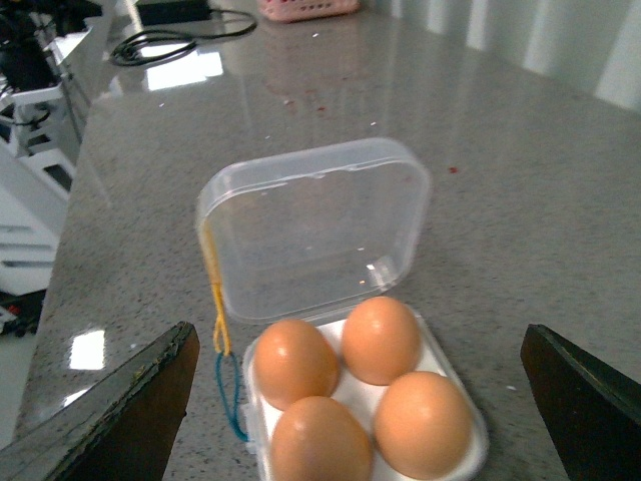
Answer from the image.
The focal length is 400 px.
To be in line with the egg located at (318, 441), the fingertips should slide 9 mm to the left.
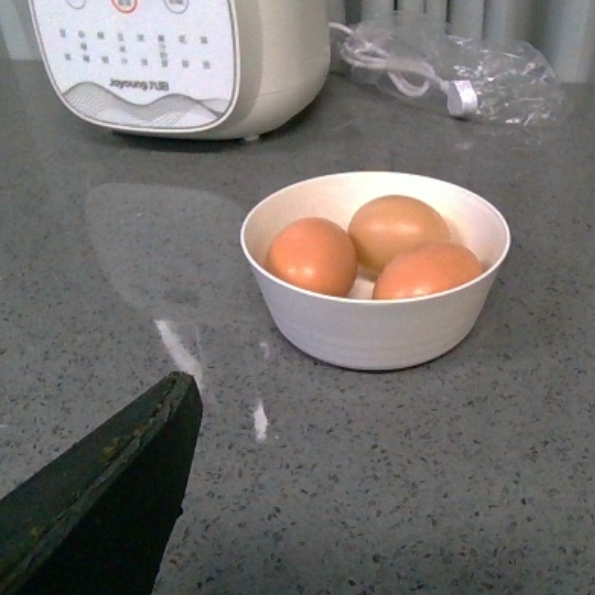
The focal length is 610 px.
To be in line with the egg located at (312, 254), the fingertips should slide 41 mm to the left.
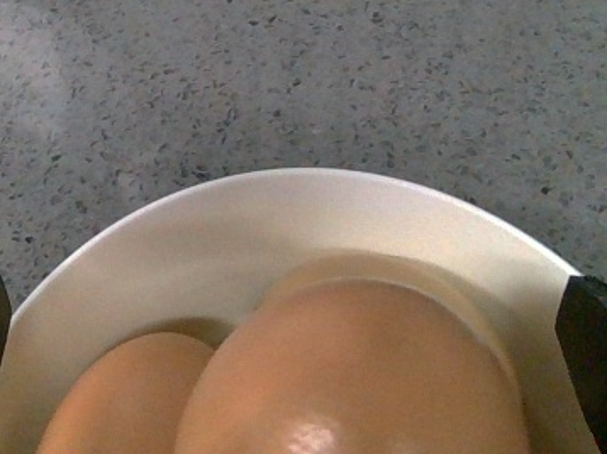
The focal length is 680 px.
To be in line with the egg located at (350, 414), the fingertips should slide 10 mm to the right.
